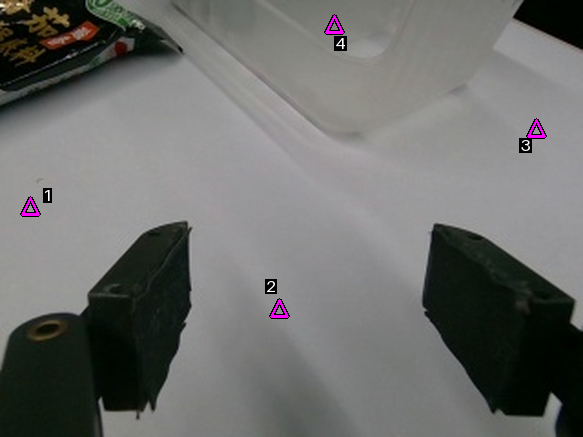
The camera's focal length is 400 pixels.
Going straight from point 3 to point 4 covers 15.6 cm.
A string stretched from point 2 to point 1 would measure 12.5 cm.
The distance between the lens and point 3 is 25.4 cm.
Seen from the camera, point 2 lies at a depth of 15.9 cm.
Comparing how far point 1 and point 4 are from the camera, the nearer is point 1.
